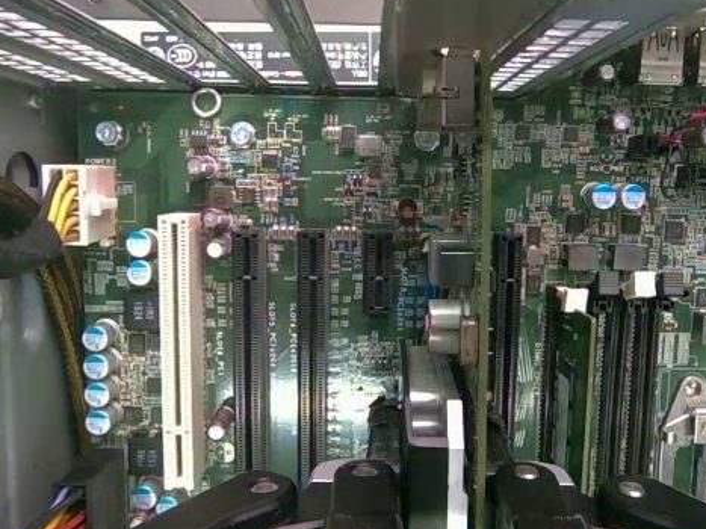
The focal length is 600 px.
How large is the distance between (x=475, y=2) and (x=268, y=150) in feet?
0.357

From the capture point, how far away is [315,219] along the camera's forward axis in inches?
7.56

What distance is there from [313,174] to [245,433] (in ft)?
0.286

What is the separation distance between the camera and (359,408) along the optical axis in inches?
7.86

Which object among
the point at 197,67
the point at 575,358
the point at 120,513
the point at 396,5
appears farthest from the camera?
the point at 120,513

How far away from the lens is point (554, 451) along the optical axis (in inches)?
7.53

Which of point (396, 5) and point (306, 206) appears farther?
point (306, 206)

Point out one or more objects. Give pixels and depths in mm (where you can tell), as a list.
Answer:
- motherboard [671,216]: 188 mm
- gpu [478,322]

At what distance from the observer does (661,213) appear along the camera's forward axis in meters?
0.188

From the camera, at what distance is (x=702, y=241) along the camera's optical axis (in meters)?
0.189

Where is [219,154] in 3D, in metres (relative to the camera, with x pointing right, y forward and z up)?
(-0.042, 0.191, 0.035)

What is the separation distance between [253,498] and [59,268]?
120 mm

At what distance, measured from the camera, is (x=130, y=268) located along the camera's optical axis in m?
0.188

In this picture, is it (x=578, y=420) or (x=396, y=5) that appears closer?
(x=396, y=5)

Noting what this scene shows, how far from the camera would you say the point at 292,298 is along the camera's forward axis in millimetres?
196

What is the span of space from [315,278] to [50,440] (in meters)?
0.096

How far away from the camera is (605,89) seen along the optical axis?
0.183 m

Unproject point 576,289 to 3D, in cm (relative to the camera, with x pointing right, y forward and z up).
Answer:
(6.7, 17.4, -0.7)
